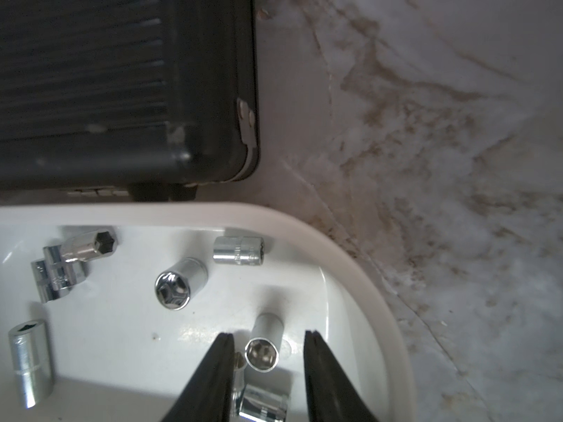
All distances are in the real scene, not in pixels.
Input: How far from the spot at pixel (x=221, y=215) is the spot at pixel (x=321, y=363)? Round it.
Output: 5 centimetres
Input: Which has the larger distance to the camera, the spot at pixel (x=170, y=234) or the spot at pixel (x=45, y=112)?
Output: the spot at pixel (x=170, y=234)
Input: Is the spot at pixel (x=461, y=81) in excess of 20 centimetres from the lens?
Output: no
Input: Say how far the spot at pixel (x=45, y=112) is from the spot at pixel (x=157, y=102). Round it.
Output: 4 centimetres
